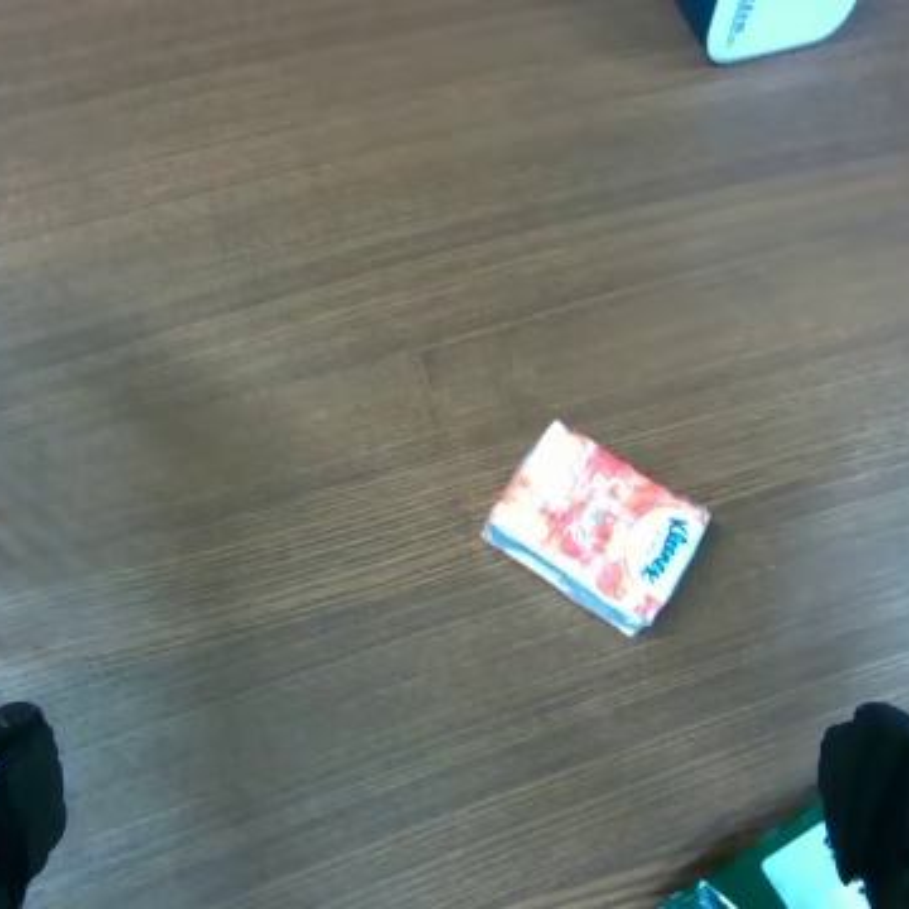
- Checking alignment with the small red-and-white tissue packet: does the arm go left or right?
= right
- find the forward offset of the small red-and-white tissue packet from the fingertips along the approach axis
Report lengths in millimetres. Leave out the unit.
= 203
